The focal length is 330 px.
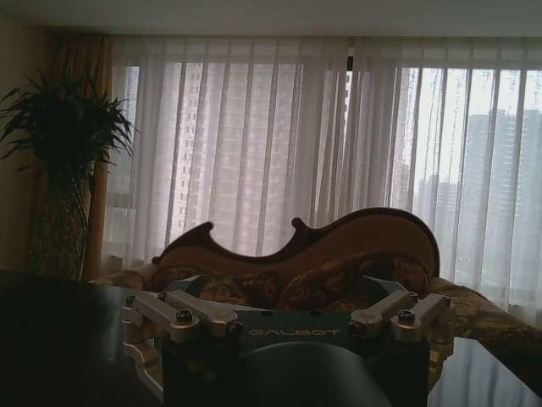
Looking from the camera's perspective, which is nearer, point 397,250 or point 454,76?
point 397,250

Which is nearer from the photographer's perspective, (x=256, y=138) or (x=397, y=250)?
(x=397, y=250)

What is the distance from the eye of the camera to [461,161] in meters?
2.388

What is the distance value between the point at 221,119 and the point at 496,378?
2454 millimetres

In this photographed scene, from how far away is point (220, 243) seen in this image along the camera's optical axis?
2628 millimetres

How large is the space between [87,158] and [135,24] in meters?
1.100

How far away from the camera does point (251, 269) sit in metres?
1.885

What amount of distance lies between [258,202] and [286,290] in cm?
103.4

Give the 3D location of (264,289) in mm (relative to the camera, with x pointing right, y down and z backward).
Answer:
(-16, 442, -1743)

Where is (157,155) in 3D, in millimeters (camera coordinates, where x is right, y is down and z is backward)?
(-913, -416, -2754)

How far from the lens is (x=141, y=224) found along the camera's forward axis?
277.2 centimetres

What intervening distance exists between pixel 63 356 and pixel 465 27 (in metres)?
2.607

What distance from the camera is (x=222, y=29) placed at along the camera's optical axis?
2.414 metres

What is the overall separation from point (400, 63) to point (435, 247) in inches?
57.33

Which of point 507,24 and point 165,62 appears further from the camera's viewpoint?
point 165,62

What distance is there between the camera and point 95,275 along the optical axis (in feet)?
8.899

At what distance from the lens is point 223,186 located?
8.699 feet

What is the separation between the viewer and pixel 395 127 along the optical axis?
8.130 feet

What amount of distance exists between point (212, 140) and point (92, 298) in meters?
2.083

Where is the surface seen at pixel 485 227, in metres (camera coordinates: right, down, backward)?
(1.552, 0.158, -2.341)

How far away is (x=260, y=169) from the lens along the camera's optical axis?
2.609m
